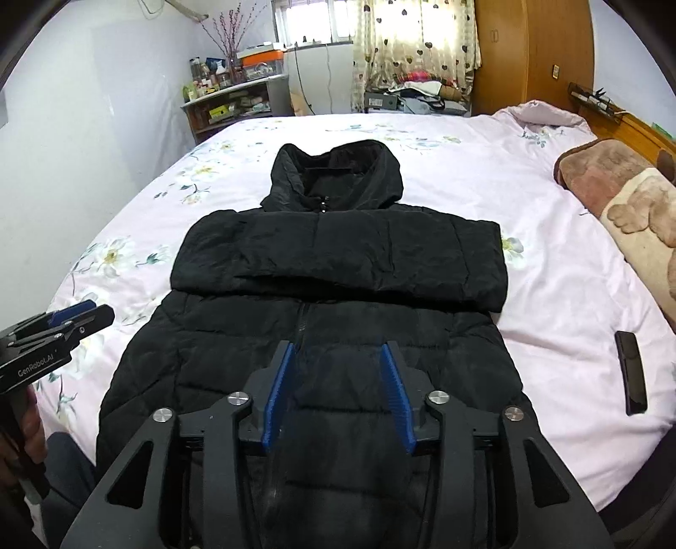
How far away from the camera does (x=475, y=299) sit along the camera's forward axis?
0.274 m

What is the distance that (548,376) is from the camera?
0.225 m

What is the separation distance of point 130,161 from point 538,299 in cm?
180.7

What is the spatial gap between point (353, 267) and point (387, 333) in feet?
0.318

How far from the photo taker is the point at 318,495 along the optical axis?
0.159 metres

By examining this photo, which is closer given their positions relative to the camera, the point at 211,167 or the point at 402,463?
the point at 402,463

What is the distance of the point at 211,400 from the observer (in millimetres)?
224

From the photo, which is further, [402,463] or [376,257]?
[376,257]

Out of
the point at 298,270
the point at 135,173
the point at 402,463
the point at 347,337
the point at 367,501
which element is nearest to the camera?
the point at 367,501

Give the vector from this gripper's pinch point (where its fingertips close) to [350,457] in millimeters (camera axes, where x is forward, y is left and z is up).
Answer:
(53, -11, -111)

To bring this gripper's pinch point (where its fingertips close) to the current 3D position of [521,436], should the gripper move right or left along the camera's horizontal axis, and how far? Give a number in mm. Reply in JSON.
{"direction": "right", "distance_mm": 55}

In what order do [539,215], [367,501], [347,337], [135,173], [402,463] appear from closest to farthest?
[367,501] < [402,463] < [347,337] < [539,215] < [135,173]

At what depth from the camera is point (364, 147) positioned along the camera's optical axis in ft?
1.584

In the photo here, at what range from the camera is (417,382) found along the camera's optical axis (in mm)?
86

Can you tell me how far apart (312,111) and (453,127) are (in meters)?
1.347

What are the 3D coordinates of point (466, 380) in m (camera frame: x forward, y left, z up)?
(0.214, -0.126, -0.094)

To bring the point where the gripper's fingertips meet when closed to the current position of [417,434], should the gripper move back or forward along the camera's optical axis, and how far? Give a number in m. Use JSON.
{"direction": "back", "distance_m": 0.064}

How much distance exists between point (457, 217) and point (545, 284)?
0.607ft

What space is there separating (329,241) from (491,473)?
1.061ft

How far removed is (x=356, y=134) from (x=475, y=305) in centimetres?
74.4

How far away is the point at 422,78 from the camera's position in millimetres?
1235

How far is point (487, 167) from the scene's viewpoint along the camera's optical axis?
581 mm

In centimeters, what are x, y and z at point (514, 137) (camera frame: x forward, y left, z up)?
(76.5, -75.0, 61.3)

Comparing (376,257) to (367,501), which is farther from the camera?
(376,257)

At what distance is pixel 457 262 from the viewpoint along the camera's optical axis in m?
0.304

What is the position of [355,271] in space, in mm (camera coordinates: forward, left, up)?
(317, -25, 14)

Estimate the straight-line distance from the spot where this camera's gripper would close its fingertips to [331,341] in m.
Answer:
0.141
